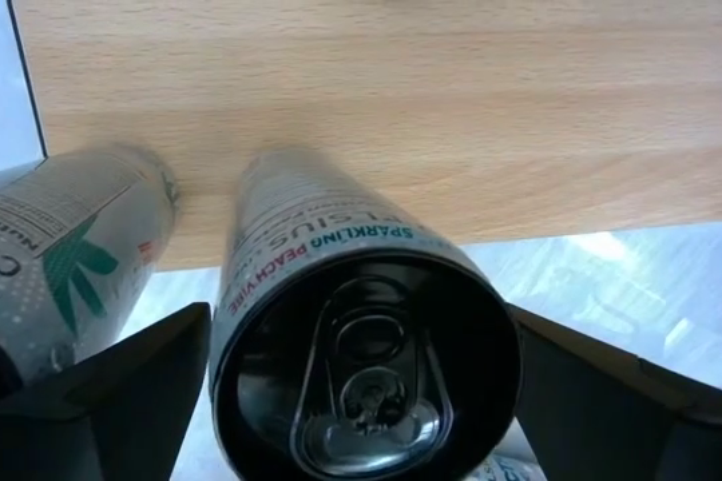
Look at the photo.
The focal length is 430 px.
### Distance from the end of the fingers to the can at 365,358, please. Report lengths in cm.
Something like 2.5 cm.

